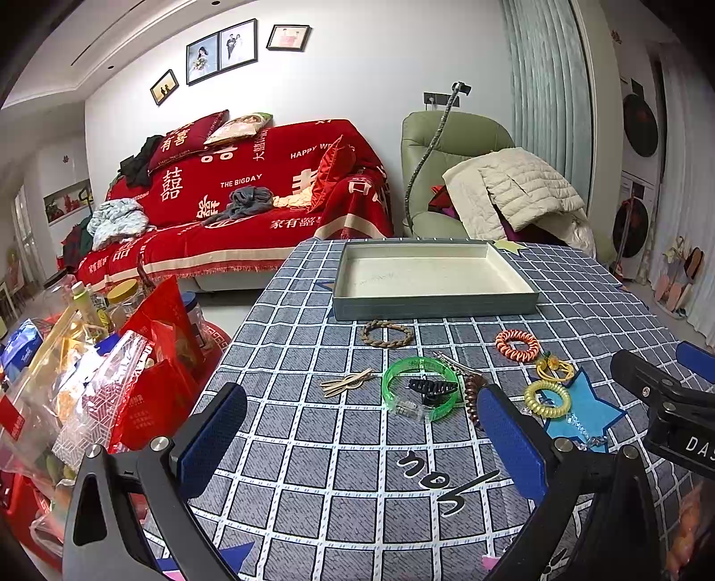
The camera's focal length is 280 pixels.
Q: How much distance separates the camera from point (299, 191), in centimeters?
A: 150.9 centimeters
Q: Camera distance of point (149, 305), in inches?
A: 16.4 inches
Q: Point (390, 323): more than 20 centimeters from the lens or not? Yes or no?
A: yes
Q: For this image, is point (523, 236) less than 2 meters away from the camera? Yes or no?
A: yes
